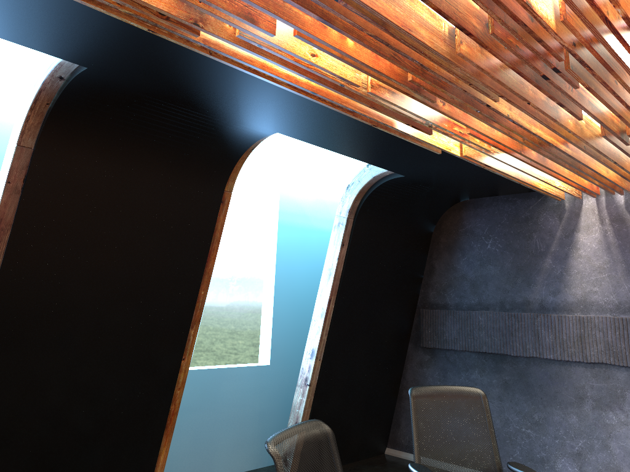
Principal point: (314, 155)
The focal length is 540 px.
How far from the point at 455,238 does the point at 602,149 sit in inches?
112

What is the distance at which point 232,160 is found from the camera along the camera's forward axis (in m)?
4.52

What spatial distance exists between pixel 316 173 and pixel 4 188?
4.32 m

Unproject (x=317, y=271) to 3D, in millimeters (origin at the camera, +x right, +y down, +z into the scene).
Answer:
(36, 1516, 6994)

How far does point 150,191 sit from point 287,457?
2531 mm

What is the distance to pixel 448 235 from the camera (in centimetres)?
673

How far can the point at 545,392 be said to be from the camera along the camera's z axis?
18.2ft

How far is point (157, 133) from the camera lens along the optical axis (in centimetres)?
399

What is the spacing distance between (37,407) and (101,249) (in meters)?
1.13

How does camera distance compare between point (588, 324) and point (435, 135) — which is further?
point (588, 324)

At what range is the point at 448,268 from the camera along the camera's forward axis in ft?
21.8

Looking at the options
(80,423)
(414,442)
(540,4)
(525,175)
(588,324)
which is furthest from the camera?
(588,324)

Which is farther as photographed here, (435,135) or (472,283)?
(472,283)

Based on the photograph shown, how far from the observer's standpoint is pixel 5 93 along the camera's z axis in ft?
15.1

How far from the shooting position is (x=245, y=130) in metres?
4.24

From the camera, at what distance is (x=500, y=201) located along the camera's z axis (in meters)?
6.36

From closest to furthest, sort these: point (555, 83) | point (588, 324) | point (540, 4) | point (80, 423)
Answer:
point (540, 4), point (555, 83), point (80, 423), point (588, 324)

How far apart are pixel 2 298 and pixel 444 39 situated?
3.16 m

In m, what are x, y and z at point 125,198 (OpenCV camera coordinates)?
(-1.41, 0.32, 4.00)

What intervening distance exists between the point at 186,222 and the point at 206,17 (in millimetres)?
2301

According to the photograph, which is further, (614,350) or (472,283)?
(472,283)

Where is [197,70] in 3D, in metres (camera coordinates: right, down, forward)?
(-0.69, -0.50, 3.18)

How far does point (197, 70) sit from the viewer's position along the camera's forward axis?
3184 mm
